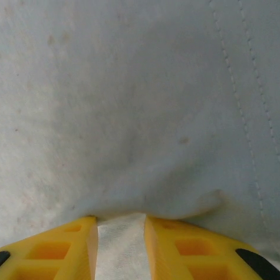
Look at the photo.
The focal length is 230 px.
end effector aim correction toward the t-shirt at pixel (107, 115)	Left: 5 mm, up: 44 mm
